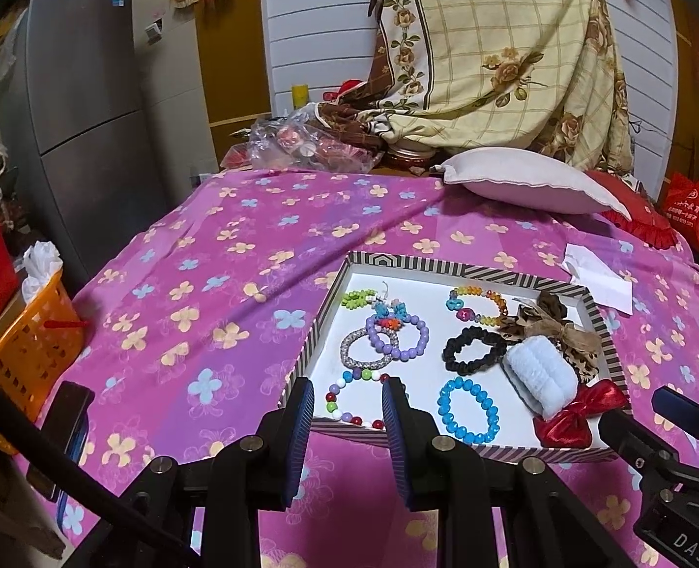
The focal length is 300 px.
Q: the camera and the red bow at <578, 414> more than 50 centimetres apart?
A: no
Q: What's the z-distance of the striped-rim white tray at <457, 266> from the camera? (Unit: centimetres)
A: about 35.8 centimetres
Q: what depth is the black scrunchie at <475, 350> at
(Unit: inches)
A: about 11.6 inches
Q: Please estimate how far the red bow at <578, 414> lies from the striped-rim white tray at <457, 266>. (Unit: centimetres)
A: about 22.4 centimetres
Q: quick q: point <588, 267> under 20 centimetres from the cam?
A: no
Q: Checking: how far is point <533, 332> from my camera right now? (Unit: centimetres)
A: about 26.7 centimetres
